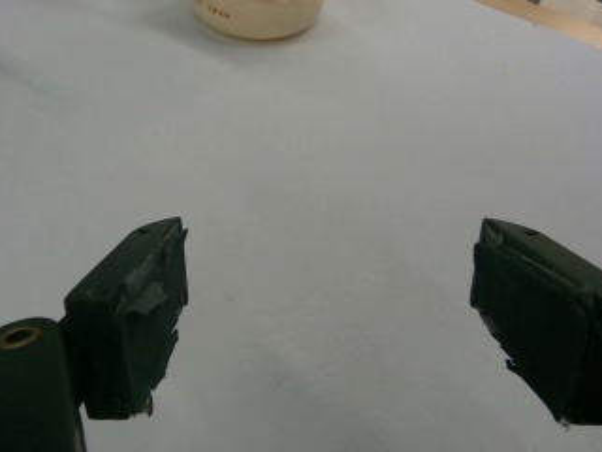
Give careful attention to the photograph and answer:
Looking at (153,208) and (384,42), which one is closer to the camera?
(153,208)

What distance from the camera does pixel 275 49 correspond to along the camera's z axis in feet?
0.96

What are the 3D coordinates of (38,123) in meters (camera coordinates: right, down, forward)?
(-0.148, -0.058, 0.226)

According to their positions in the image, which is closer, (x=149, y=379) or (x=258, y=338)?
(x=149, y=379)

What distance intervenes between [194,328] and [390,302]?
8.5cm

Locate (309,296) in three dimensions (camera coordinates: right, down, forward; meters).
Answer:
(0.004, 0.031, 0.180)

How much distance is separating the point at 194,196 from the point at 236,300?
6.2 centimetres

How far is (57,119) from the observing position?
22.9 centimetres

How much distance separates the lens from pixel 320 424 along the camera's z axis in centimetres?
15.0

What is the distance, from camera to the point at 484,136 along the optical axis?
25.6cm

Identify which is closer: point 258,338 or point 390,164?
point 258,338

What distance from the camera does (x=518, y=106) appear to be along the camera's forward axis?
278 millimetres

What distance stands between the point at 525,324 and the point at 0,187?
0.750ft

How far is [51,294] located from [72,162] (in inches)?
3.03

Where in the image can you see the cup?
(260,17)

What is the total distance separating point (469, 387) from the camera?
0.16 meters

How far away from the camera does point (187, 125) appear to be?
23.7cm

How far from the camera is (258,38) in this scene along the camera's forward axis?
11.40 inches
